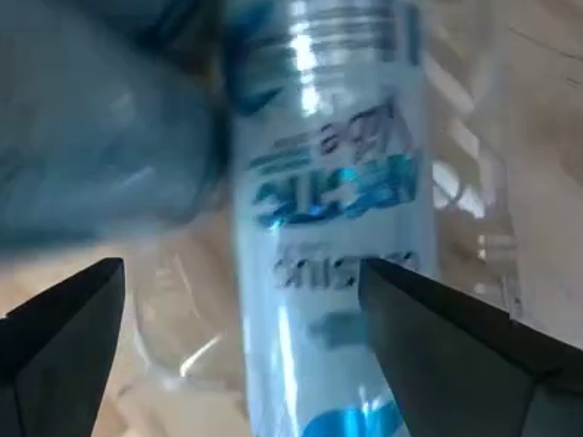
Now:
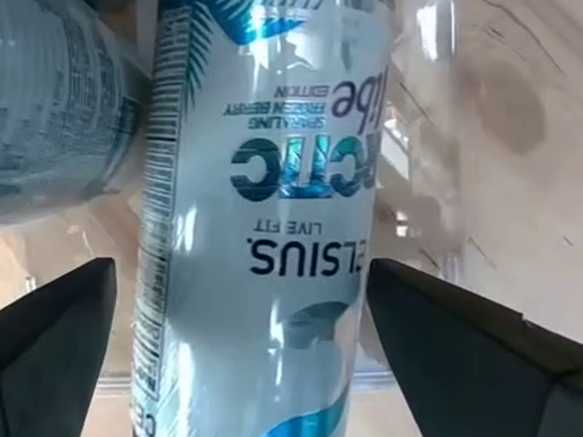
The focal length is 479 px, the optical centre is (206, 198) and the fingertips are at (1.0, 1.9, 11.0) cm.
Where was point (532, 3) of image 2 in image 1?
out of view
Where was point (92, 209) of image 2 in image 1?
[194, 243]
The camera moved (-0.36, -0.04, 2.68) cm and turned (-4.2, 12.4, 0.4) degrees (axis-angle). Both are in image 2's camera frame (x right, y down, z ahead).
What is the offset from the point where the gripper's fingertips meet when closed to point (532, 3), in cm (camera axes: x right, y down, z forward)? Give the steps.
Match in image 1: out of view, so can't triangulate
Depth ≈ 12.7 cm
Right of the camera ≈ 8.8 cm
Down from the camera ≈ -5.3 cm
Offset = (right, down, depth) - fingertips = (8.8, -5.3, 12.7) - (1.0, 1.9, 11.0) = (7.8, -7.2, 1.7) cm
Between the fingers? no
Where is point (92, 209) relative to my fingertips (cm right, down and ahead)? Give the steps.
Match in image 1: (194, 243)
Lens distortion: small
With the camera's turn undone = (194, 243) rotated by (4.2, -12.4, -0.4) degrees = (88, 209)
Parallax in x = 88 - 92 = -4 px, too small to triangulate
Depth ≈ 15.0 cm
Right of the camera = (x - centre x) * depth / focal length = (92 - 206) * 15.0 / 479 = -3.6 cm
Down from the camera = (y - centre y) * depth / focal length = (209 - 198) * 15.0 / 479 = 0.3 cm
Offset = (right, down, depth) - fingertips = (-3.6, 0.3, 15.0) - (1.0, 1.9, 11.0) = (-4.6, -1.6, 4.0) cm
Between the fingers? no
